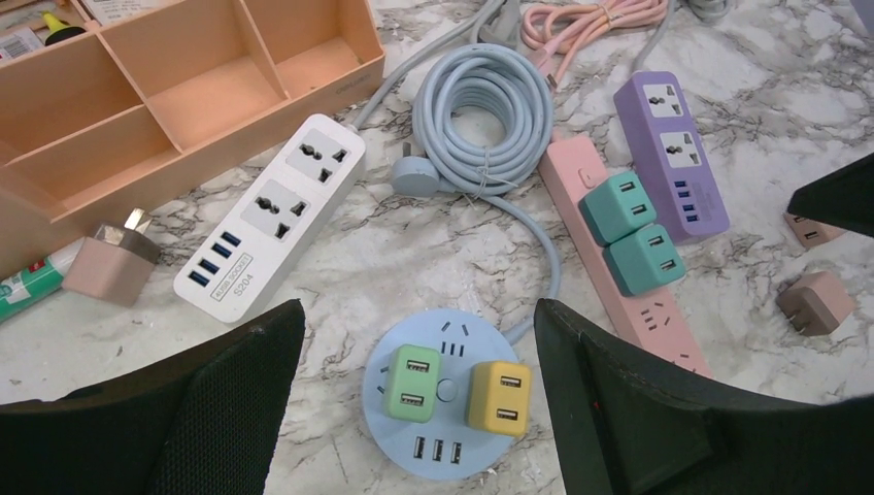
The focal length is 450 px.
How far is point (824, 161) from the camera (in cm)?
46.4
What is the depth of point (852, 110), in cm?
49.6
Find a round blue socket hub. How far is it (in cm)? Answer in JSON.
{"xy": [444, 451], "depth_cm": 27.9}
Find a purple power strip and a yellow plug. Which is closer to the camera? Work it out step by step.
Purple power strip: pixel (672, 165), depth ≈ 38.1 cm
Yellow plug: pixel (499, 401), depth ≈ 25.0 cm
Compare the depths: 25.0 < 38.1
Closer to the camera: yellow plug
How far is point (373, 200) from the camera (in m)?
0.347
